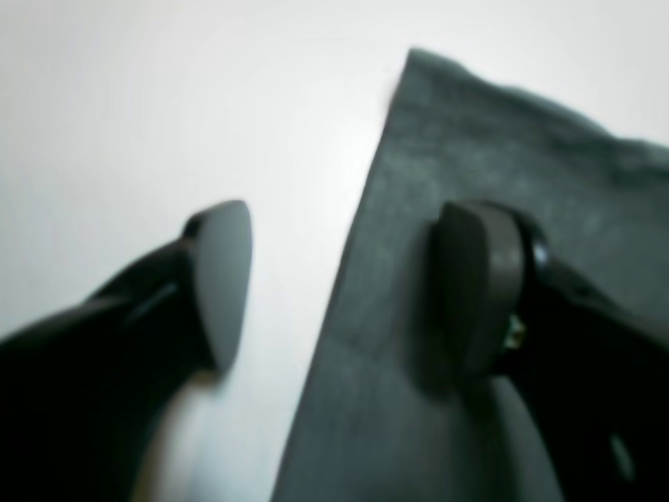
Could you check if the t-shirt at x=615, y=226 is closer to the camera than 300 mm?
yes

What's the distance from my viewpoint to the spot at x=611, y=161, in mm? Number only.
121

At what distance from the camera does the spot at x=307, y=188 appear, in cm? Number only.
12.5

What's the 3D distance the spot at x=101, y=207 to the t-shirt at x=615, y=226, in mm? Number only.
156

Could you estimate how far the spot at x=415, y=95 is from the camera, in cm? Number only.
12.8

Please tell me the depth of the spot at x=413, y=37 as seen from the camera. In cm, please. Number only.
13.4

